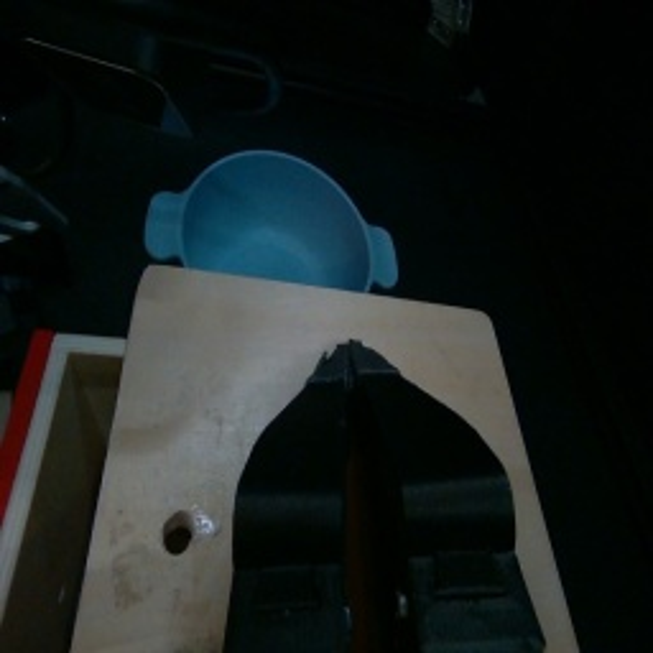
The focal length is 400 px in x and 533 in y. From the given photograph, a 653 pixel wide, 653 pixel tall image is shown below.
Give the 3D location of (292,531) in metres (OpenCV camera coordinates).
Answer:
(-0.006, 0.027, 0.071)

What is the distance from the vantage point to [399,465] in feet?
0.258

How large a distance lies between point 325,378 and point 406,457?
0.038 meters

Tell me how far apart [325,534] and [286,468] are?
0.49 inches

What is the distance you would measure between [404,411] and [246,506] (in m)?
0.042

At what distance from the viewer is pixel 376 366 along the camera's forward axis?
12.0cm

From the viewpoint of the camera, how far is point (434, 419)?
3.58 inches

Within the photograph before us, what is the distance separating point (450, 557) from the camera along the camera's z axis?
0.234 feet

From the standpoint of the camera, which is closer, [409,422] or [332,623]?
[332,623]

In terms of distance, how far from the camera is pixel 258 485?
7.4cm

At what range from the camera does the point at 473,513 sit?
71mm

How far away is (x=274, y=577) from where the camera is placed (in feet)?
0.232

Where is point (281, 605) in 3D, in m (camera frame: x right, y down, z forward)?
(-0.007, 0.036, 0.067)

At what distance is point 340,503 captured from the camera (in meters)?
0.072

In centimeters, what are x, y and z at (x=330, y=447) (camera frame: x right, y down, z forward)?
(0.1, 1.9, 8.4)

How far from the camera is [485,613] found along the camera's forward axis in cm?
6.5

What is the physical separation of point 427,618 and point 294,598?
0.073 ft

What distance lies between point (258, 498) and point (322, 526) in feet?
0.040
